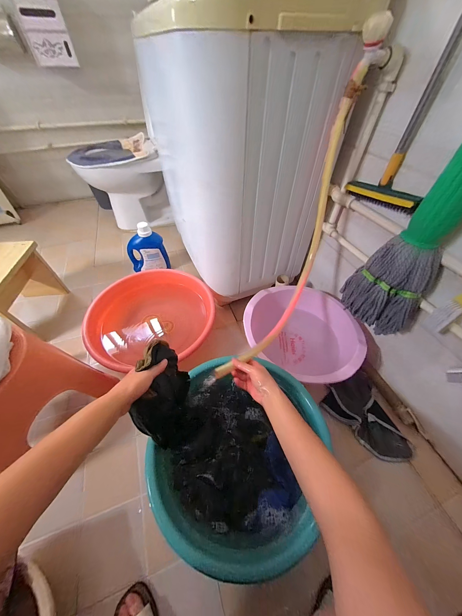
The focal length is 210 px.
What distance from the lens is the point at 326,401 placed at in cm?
74.5

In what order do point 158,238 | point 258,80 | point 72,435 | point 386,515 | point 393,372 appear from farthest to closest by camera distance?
point 158,238 > point 393,372 > point 386,515 > point 258,80 > point 72,435

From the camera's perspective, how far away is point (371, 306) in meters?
0.574

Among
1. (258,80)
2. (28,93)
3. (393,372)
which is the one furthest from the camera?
(28,93)

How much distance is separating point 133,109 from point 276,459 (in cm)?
227.3

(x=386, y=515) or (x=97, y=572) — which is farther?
(x=386, y=515)

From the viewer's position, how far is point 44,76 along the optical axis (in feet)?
4.179

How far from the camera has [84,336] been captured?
2.364 feet

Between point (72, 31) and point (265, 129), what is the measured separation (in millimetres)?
1689

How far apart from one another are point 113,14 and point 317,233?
1.912m

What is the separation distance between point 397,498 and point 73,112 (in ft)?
8.285

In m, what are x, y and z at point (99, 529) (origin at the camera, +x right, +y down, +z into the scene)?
(-0.330, 0.555, 0.532)

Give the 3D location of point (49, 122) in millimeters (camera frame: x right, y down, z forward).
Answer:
(-1188, -1217, 1394)

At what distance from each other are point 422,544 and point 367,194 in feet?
2.995

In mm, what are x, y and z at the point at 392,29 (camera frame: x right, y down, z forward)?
(355, -611, 467)

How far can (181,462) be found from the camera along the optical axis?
49.9cm

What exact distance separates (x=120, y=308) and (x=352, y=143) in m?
0.956

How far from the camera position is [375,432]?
2.195 feet

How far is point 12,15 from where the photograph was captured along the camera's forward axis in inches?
41.85

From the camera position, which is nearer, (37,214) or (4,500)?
(4,500)

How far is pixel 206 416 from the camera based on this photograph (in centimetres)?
56.3

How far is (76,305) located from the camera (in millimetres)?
1041
